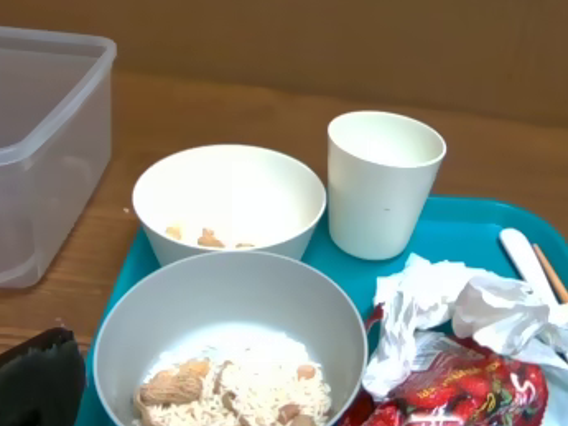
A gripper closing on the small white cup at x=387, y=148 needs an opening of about 6.6 cm.
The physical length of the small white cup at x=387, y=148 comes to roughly 10.2 cm.
